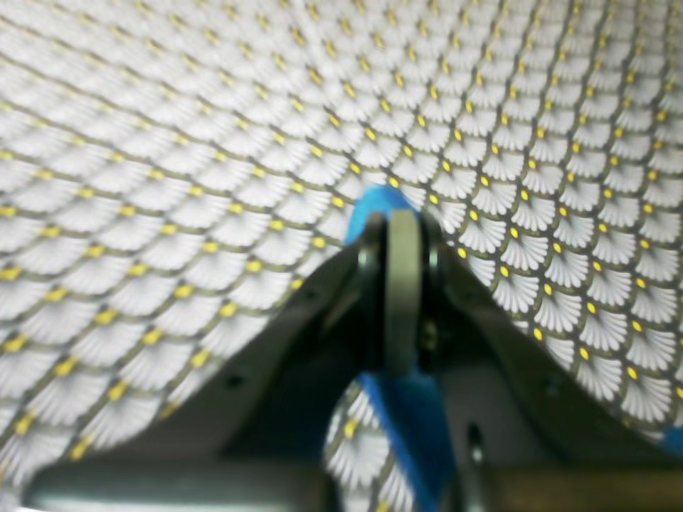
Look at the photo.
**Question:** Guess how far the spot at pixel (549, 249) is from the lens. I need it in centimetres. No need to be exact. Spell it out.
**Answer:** Twenty-two centimetres

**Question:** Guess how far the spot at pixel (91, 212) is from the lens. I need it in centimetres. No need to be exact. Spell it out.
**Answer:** Twenty-four centimetres

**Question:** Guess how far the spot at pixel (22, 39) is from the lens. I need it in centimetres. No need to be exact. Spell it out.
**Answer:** Thirty-one centimetres

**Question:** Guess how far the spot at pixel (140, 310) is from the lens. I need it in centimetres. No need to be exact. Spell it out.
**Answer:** Twenty-one centimetres

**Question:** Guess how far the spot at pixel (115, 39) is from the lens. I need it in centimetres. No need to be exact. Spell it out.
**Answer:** Thirty centimetres

